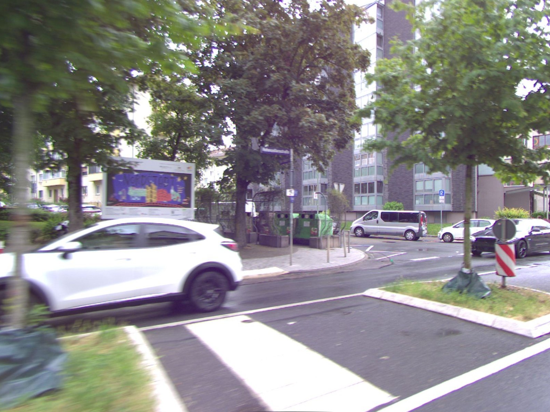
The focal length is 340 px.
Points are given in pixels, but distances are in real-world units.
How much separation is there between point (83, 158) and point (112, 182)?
1.40m

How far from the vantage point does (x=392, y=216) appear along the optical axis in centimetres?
2265

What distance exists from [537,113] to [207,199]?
15.0 m

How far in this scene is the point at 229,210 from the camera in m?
17.8

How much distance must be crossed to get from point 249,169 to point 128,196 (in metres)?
4.98

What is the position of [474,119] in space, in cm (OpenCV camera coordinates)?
(299, -124, 492)

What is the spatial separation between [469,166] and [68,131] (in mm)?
9620

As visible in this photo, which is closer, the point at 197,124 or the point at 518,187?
the point at 197,124

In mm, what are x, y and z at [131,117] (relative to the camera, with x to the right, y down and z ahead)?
(-4031, -2379, 9767)

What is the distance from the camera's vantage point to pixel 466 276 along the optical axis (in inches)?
219

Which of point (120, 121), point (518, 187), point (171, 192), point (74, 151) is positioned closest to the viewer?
point (120, 121)

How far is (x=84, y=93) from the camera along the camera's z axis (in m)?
3.03

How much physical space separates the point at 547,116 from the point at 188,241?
5629 mm

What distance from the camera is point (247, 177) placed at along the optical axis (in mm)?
15255

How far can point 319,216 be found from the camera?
16410 mm

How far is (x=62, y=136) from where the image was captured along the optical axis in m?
9.60

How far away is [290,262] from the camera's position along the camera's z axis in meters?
10.6

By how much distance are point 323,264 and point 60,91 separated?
8627 millimetres

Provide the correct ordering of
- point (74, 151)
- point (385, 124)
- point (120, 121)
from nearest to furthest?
point (385, 124)
point (120, 121)
point (74, 151)

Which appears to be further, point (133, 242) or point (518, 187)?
point (518, 187)

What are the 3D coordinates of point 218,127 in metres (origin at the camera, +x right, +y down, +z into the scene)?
(-1.79, -2.41, 10.97)

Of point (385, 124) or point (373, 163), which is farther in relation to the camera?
point (373, 163)

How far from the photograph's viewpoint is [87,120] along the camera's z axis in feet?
32.5
